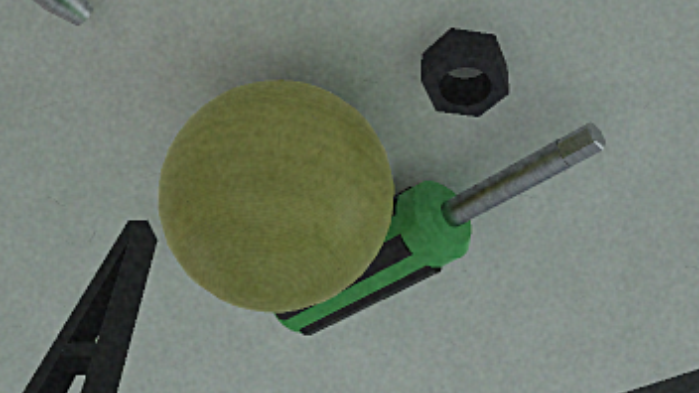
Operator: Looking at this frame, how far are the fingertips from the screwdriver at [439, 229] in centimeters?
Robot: 6.5 cm
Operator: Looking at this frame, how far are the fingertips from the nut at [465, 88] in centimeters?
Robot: 5.7 cm
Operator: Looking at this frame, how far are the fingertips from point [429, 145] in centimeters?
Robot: 7.2 cm
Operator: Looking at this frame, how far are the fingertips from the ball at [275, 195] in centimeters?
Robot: 3.6 cm
